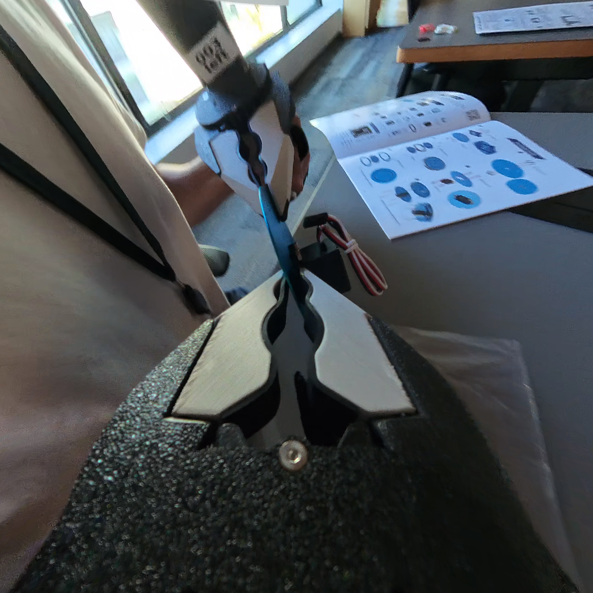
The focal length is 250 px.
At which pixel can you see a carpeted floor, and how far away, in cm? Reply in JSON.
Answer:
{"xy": [353, 77], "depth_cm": 269.2}

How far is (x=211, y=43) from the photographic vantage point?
19.7 cm

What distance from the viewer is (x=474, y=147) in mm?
401

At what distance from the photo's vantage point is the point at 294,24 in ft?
9.61

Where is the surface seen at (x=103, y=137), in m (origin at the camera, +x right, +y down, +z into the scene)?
(-0.171, -0.142, 0.221)

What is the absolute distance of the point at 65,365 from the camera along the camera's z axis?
17.1cm

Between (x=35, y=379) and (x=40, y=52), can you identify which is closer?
(x=35, y=379)

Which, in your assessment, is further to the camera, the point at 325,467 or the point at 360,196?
the point at 360,196

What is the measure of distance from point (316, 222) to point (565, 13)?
1200 millimetres

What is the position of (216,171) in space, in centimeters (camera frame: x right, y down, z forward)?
(-6.4, -10.0, 19.9)

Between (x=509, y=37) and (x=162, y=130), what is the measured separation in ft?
6.22

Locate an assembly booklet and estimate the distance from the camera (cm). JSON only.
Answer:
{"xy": [449, 173], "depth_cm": 37.5}

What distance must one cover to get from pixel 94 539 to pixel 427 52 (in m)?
1.06

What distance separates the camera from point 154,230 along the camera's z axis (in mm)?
255

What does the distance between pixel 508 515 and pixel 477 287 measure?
0.28 m

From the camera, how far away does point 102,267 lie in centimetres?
21.2

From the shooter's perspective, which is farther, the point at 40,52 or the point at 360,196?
the point at 360,196

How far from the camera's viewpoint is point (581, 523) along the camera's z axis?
0.534ft

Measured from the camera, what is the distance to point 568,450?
0.18 metres
